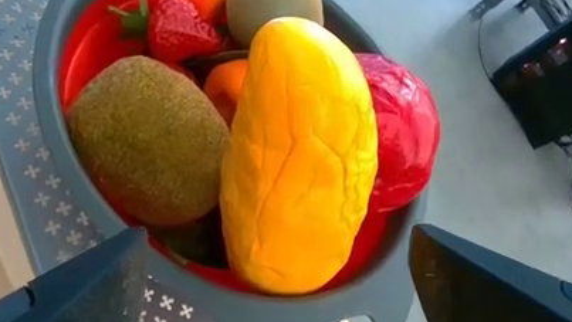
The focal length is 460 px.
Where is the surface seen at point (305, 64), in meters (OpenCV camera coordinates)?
(0.006, -0.029, 0.141)

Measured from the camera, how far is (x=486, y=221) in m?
1.967

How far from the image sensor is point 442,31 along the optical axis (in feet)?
8.015

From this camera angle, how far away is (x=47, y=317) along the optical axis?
0.062 m

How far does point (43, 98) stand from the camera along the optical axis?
0.161 metres

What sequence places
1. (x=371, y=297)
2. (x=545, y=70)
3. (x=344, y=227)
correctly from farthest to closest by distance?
(x=545, y=70) > (x=371, y=297) > (x=344, y=227)

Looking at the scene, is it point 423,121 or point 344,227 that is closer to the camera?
point 344,227

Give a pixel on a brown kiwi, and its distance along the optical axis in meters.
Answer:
[148, 139], 0.169 meters

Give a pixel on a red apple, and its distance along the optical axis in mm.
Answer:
(403,132), 200 mm

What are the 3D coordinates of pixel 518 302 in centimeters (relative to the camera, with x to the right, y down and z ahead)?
(3.6, 2.2, 7.4)

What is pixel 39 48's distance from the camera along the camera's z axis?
0.170m

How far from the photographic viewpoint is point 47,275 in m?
0.075

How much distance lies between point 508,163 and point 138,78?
2328mm

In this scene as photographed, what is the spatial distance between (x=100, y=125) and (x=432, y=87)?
7.141ft

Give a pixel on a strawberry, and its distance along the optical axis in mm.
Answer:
(175,29), 220 mm

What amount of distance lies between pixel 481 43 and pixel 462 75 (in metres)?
0.366

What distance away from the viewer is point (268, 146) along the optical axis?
0.481 ft

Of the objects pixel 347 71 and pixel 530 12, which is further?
pixel 530 12

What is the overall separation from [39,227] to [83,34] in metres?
0.096

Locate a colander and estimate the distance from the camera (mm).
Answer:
[365, 291], 198 mm

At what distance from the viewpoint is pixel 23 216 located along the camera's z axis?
0.707ft
